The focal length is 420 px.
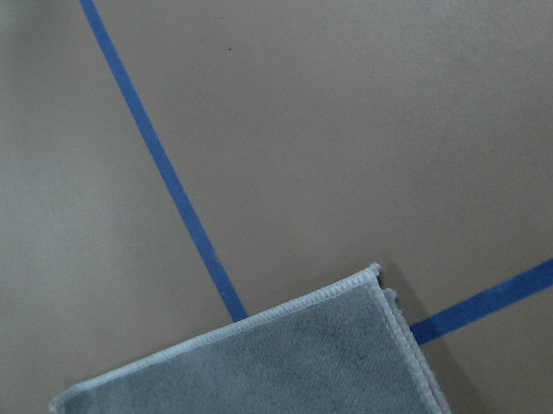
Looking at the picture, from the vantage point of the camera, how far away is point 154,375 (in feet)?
0.83

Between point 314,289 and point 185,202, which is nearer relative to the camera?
point 314,289

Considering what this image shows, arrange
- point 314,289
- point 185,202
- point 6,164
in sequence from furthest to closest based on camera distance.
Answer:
point 6,164 > point 185,202 > point 314,289

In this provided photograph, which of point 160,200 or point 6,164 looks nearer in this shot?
point 160,200

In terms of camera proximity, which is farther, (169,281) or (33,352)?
(33,352)

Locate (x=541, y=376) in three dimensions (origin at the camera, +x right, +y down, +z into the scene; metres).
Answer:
(0.114, 0.073, 0.179)

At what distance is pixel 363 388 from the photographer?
204 millimetres

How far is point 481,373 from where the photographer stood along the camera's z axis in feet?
0.62

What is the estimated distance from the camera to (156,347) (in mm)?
255

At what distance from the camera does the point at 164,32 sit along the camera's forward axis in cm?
25.9

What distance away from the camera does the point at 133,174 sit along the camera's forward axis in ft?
0.87

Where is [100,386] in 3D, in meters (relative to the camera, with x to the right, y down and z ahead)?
(-0.114, 0.117, 0.270)

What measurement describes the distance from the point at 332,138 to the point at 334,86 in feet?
0.09

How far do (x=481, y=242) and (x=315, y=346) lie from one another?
9.5cm

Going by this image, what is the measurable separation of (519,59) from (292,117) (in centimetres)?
10.9

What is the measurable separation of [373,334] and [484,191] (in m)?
0.09

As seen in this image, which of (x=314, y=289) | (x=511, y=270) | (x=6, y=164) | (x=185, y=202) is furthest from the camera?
(x=6, y=164)

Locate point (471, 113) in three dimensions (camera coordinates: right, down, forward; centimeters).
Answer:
(9.0, -4.3, 19.3)

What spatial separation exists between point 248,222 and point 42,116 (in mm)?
179

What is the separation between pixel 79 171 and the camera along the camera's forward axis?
28.3 cm

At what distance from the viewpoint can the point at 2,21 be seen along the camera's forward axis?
0.32 meters

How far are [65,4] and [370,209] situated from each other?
255 millimetres

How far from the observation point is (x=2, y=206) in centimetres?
31.1
